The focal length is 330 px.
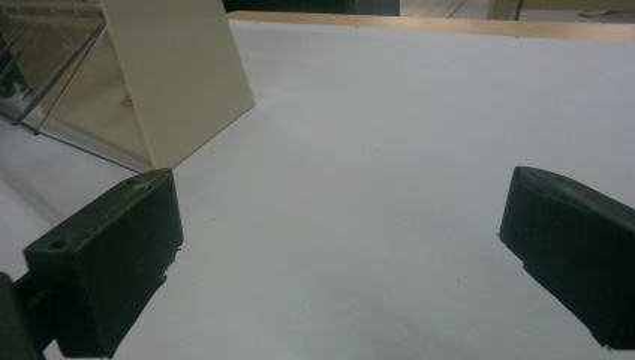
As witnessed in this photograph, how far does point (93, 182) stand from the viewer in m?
0.291

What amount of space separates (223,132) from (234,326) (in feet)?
0.638

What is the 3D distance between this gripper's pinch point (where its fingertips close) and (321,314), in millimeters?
81

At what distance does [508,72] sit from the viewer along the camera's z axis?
0.311m

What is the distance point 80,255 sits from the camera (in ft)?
0.184

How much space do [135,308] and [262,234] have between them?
0.142 m

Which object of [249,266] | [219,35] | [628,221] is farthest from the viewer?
[219,35]

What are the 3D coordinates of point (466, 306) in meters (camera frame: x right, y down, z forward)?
(0.072, 0.060, 0.155)

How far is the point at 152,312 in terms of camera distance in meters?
0.183

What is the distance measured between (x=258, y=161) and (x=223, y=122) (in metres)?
0.073

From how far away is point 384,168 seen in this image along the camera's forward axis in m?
0.239

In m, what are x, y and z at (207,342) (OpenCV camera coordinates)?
(-0.055, 0.082, 0.165)

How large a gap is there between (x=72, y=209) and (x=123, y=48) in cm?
14.1

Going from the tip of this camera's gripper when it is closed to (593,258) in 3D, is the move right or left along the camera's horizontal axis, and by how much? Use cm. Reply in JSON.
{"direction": "right", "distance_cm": 4.6}

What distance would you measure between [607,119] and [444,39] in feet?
0.657

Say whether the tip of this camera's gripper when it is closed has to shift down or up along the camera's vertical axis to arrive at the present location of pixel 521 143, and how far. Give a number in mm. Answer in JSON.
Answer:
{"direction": "up", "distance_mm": 36}

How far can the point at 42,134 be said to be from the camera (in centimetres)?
38.7

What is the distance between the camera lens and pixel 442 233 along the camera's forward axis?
19.1cm

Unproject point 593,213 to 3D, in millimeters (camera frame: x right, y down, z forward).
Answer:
(54, 6, 63)

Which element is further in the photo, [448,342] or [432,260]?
[432,260]

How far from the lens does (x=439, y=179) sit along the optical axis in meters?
0.223

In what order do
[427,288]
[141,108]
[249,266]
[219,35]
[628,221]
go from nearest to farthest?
[628,221] → [427,288] → [249,266] → [141,108] → [219,35]

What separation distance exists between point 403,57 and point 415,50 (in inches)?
0.91

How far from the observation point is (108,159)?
310 mm

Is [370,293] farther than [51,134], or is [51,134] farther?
[51,134]

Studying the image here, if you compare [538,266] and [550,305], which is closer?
[538,266]

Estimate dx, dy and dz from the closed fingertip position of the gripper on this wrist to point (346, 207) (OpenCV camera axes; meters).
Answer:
(0.011, 0.010, 0.105)
